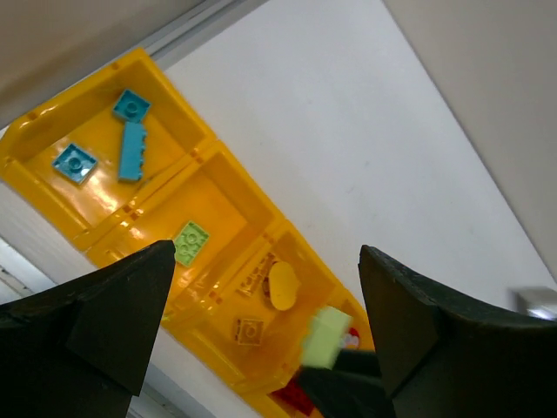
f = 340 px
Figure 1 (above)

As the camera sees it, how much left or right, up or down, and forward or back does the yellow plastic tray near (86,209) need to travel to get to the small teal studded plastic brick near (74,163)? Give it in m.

0.008m left, then 0.049m up, then 0.008m back

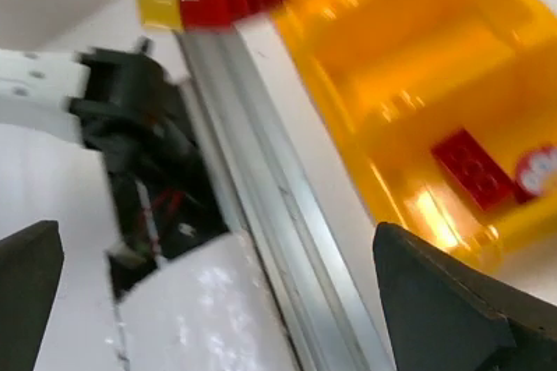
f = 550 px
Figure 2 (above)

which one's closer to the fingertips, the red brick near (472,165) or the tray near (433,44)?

the red brick

